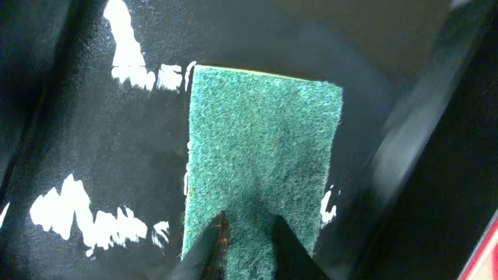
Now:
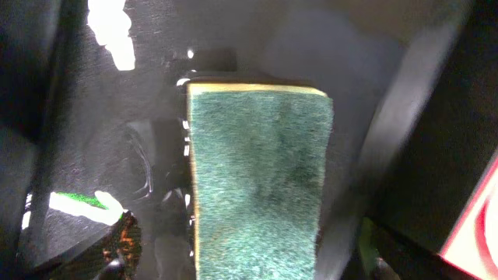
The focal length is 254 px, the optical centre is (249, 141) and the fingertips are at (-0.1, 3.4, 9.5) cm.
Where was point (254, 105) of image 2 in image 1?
[258, 88]
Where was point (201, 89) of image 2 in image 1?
[205, 66]
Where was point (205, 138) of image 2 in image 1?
[203, 116]
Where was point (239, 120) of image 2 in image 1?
[241, 101]
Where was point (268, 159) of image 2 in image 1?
[269, 148]
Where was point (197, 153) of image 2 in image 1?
[193, 131]
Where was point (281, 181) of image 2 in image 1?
[280, 175]
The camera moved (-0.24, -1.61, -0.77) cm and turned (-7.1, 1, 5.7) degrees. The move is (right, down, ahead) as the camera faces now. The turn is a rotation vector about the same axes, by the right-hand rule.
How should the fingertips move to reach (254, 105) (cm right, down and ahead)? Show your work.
In image 1: (258, 88)
Lens distortion: small
Without the rotation = (258, 88) rotated by (7.1, -1, -5.7) degrees = (247, 54)
Parallax in y = 54 − 105 = -51 px
Pixels from centre = 54 − 141 = -87 px
Depth = (focal length × move down − pixels from centre × move ahead) ÷ parallax = (254 × (-1.61) − (-87) × (-0.77)) ÷ (-51) = (-408.94 − 66.99) ÷ (-51) = -475.93 ÷ (-51) = 9.3 cm
Right of the camera = (x − centre x) × depth ÷ focal length = (254 − 249) × 9.3 ÷ 254 = 0.2 cm
Down from the camera = (y − centre y) × depth ÷ focal length = (105 − 141) × 9.3 ÷ 254 = -1.3 cm
From the fingertips = (right, down, depth) − fingertips = (0.2, -1.3, 9.3) − (-0.1, 3.4, 9.5) = (0.3, -4.7, -0.2) cm
Between the fingers? no
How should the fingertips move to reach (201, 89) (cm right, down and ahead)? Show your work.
In image 1: (205, 66)
Lens distortion: small
Without the rotation = (205, 66) rotated by (7.1, -1, -5.7) degrees = (189, 35)
Parallax in y = 35 − 89 = -54 px
Pixels from centre = 35 − 141 = -106 px
Depth = (focal length × move down − pixels from centre × move ahead) ÷ parallax = (254 × (-1.61) − (-106) × (-0.77)) ÷ (-54) = (-408.94 − 81.62) ÷ (-54) = -490.56 ÷ (-54) = 9.1 cm
Right of the camera = (x − centre x) × depth ÷ focal length = (201 − 249) × 9.1 ÷ 254 = -1.7 cm
Down from the camera = (y − centre y) × depth ÷ focal length = (89 − 141) × 9.1 ÷ 254 = -1.9 cm
From the fingertips = (right, down, depth) − fingertips = (-1.7, -1.9, 9.1) − (-0.1, 3.4, 9.5) = (-1.6, -5.3, -0.4) cm
Between the fingers? no
